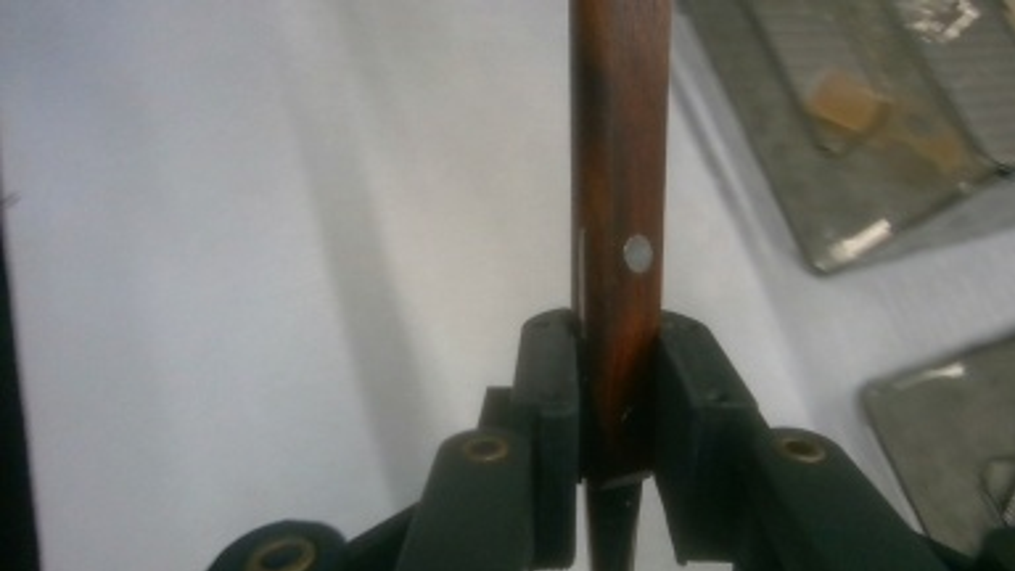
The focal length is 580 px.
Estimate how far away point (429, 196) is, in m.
0.19
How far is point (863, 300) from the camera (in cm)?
23.4
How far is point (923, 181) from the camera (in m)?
0.18
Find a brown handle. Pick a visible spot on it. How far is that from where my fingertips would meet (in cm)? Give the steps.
Where the fingertips would meet: pixel (604, 351), depth ≈ 11.2 cm
Brown handle: pixel (619, 27), depth ≈ 7.7 cm
Ahead = object depth - fingertip depth = 7.7 - 11.2 = -3.5 cm
Right of the fingertips ≈ -0.1 cm
Down from the fingertips ≈ -4.5 cm
Distance = √(ahead² + right² + down²) = √((-3.5)² + (-0.1)² + (-4.5)²) = 5.7 cm
